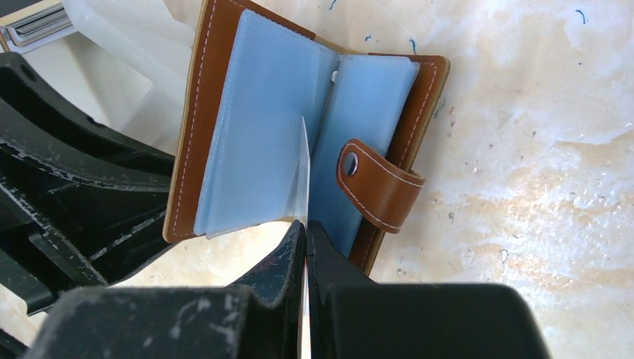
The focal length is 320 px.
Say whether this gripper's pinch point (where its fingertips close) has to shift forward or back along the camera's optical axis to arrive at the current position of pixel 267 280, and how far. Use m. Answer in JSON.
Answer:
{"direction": "back", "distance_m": 0.068}

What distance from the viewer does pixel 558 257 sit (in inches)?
5.81

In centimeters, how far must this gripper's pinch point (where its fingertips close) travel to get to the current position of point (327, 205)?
1.3

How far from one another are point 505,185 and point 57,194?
201mm

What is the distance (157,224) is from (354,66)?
129mm

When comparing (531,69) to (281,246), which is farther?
(531,69)

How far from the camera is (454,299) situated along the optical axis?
0.109ft

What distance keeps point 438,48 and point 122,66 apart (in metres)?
0.22

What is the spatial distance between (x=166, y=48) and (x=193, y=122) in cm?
12.8

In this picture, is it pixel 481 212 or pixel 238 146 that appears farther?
pixel 481 212

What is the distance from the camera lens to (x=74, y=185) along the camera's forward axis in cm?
14.0

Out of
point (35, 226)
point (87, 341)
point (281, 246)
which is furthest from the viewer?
point (35, 226)

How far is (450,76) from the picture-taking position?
0.511 feet

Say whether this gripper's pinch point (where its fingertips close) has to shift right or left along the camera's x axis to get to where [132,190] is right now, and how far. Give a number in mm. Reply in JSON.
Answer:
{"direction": "left", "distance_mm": 82}

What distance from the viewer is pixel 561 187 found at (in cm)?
14.4

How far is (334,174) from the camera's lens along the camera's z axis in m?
0.15

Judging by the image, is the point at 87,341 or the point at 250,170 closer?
the point at 87,341

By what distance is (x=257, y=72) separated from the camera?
129 mm

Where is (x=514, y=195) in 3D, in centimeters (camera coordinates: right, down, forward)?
(9.3, 0.7, 15.2)

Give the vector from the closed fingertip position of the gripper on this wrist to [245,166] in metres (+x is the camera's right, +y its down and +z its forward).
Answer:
(-0.027, -0.027, -0.010)

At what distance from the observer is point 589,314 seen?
0.15 m

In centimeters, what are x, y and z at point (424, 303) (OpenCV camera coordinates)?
(1.1, 1.2, 3.3)

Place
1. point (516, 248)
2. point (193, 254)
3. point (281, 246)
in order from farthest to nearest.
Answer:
point (193, 254)
point (516, 248)
point (281, 246)

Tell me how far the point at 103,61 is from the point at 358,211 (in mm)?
240

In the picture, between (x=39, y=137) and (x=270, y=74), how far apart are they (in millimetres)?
92

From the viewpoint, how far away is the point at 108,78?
0.816ft

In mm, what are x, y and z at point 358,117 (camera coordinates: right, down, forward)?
(18, -28, 142)
